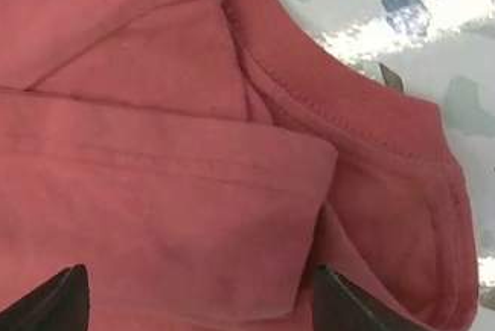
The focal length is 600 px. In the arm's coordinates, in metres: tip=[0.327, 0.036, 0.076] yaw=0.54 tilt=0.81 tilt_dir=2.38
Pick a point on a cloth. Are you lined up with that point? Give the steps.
Cloth: at (14, 63)
Going straight down, the gripper lands at: (246, 246)
Gap right in the picture ≈ -0.091 m
Gap up in the picture ≈ 0.065 m
Picture right, in the arm's axes = (cos(yaw), sin(yaw)) = (cos(0.54), sin(0.54)) = (0.858, 0.514)
Picture up, in the arm's axes = (-sin(yaw), cos(yaw)) = (-0.514, 0.858)
Move = gap right × picture right + gap up × picture up = -0.091 × (0.858, 0.514) + 0.065 × (-0.514, 0.858) = (-0.111, 0.009) m
Goal = tip + move = (0.327, 0.036) + (-0.111, 0.009) = (0.216, 0.045) m
Length of the move = √((-0.111)² + 0.009²) = 0.111 m
Lined up (within 0.02 m)? 0.111 ≥ 0.02, so no
